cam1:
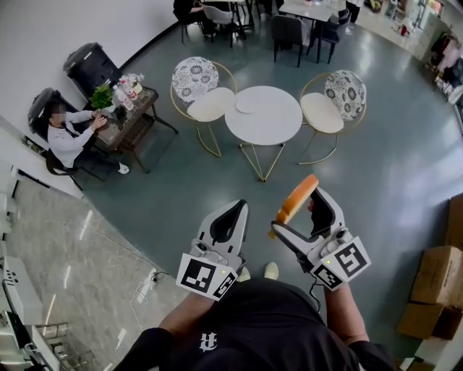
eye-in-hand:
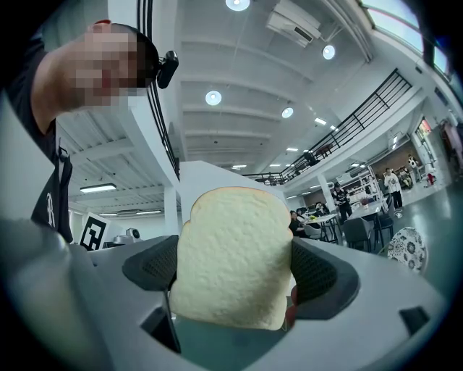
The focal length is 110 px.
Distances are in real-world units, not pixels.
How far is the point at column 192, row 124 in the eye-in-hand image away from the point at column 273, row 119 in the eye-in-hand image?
461cm
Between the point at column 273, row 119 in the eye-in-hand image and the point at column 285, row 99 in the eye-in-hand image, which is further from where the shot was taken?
the point at column 273, row 119 in the eye-in-hand image
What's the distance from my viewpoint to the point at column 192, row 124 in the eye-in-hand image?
510cm
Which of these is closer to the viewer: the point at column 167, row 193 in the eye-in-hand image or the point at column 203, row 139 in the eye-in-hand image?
the point at column 167, row 193 in the eye-in-hand image
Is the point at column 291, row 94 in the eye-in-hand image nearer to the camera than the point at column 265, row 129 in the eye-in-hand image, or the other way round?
the point at column 291, row 94 in the eye-in-hand image
